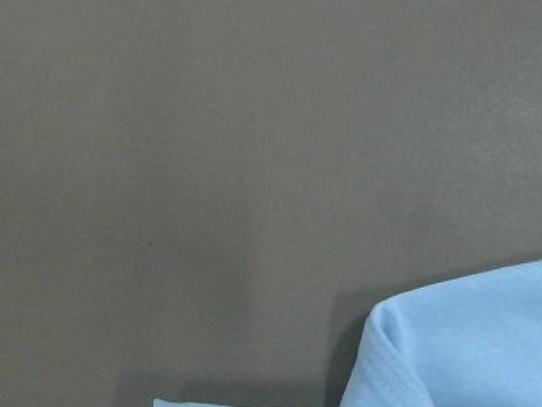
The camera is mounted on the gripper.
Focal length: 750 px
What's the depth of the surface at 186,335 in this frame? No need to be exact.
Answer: The surface at 186,335 has a depth from the camera of 24 centimetres.
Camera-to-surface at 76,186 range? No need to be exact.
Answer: The surface at 76,186 has a depth from the camera of 25 centimetres.
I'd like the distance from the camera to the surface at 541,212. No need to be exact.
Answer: From the lens, the surface at 541,212 is about 27 centimetres away.
